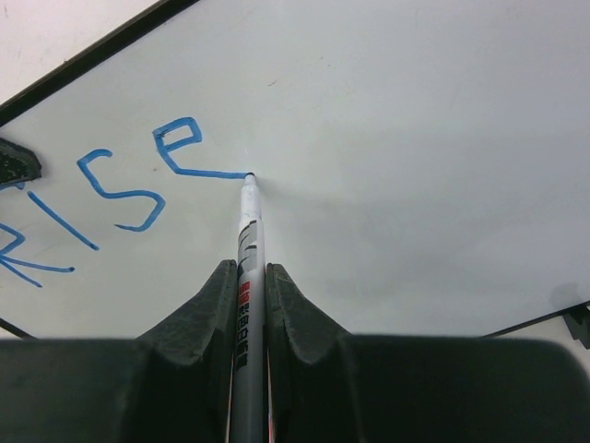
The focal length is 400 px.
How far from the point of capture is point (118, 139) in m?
0.153

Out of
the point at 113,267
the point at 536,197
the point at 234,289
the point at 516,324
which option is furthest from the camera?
the point at 516,324

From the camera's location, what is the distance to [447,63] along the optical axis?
0.523 feet

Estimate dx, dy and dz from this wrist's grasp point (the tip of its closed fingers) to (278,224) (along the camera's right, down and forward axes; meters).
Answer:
(0.008, -0.017, 0.048)

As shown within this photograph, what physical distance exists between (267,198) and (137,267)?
0.077 metres

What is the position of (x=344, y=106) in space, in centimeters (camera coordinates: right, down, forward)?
(1.9, -4.6, 16.3)

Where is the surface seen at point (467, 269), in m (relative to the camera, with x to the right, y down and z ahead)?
(0.103, 0.029, 0.250)

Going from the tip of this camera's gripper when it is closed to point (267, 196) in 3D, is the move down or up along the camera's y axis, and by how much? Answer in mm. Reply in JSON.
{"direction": "up", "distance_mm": 30}

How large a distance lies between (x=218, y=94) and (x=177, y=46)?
0.073ft

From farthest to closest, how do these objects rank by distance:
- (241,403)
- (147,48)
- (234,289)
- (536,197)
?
(536,197), (147,48), (234,289), (241,403)

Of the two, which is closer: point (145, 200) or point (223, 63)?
point (223, 63)

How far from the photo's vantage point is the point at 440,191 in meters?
0.203

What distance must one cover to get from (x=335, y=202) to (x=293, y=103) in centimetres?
5.5

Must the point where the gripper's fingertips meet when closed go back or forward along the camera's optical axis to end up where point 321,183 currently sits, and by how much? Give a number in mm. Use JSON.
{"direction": "forward", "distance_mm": 37}

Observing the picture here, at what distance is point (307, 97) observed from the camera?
0.157m

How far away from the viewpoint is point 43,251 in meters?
0.182

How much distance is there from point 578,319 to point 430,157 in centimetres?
20.3

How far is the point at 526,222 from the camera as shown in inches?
9.09

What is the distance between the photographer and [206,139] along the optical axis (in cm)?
16.1

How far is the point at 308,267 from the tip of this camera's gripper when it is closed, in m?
0.077

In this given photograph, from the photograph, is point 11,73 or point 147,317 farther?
point 11,73

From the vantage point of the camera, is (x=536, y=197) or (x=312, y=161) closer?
(x=312, y=161)

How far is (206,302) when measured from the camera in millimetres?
99

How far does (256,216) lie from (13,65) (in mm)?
473

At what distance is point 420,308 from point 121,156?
0.207 meters

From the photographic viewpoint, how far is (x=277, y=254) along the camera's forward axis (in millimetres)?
209

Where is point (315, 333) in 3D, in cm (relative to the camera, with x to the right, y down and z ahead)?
(0.4, 2.3, 8.1)
